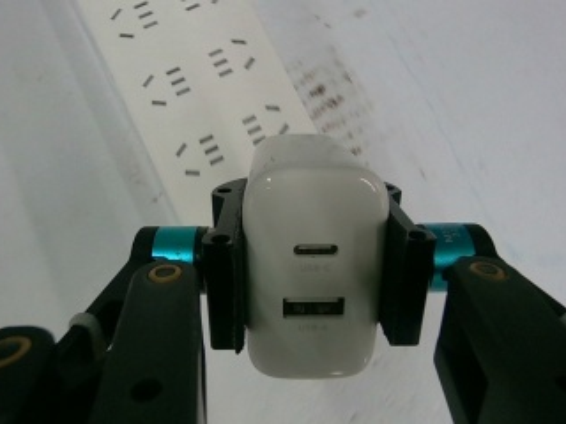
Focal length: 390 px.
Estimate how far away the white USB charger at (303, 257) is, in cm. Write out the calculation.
Actual size: about 3.2 cm
Opposite edges: (248, 257), (382, 257)
Size in pixels = 382 - 248 = 134 px
Depth = focal length * actual size / size in pixels = 390 * 3.2 / 134 = 9.3 cm
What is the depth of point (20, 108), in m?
0.225
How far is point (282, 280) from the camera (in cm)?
9.1
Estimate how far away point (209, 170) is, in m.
0.203
